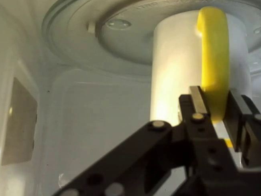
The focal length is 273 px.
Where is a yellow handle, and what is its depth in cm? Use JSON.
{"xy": [214, 55], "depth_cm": 16.0}
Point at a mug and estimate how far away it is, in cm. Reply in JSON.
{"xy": [175, 68], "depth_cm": 18.9}
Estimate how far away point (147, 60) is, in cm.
32.5
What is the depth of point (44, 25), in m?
0.22
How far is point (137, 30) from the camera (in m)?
0.25
